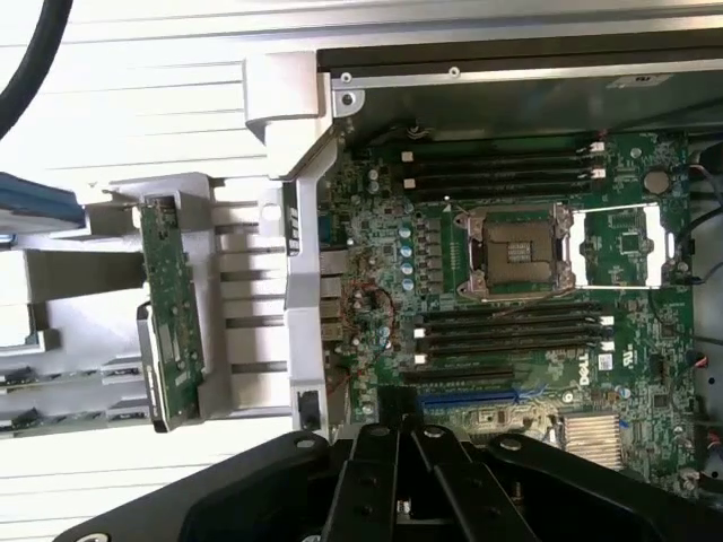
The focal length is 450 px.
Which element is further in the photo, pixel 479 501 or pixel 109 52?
pixel 109 52

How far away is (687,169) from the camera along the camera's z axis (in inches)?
14.03

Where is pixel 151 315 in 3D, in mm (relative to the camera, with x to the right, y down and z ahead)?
(-140, 27, 296)

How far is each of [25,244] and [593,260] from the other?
46.9cm

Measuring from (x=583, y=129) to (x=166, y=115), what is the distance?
0.338 meters

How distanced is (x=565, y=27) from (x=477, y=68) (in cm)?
22.5

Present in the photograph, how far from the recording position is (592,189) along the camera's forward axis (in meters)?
0.359

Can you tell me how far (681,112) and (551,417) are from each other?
250 millimetres

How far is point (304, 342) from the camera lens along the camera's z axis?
0.686 ft

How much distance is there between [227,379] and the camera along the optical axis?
14.88 inches

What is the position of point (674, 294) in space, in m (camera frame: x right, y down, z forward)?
(0.260, 0.015, 0.364)

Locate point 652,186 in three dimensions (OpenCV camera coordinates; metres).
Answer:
(0.237, -0.072, 0.357)

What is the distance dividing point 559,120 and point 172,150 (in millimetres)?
307

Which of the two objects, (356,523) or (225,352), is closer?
(356,523)

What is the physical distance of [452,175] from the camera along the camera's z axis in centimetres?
35.3

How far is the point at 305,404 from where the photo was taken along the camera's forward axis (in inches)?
8.32

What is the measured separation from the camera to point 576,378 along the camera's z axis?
0.366 metres

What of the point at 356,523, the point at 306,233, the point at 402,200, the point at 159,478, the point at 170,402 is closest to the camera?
the point at 356,523

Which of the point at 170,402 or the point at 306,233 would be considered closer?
the point at 306,233

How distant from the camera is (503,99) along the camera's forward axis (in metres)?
0.250

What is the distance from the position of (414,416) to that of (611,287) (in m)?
0.303

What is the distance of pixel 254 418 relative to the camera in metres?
0.380

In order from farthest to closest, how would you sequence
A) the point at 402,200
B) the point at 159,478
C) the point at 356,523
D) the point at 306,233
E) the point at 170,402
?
the point at 159,478, the point at 402,200, the point at 170,402, the point at 306,233, the point at 356,523
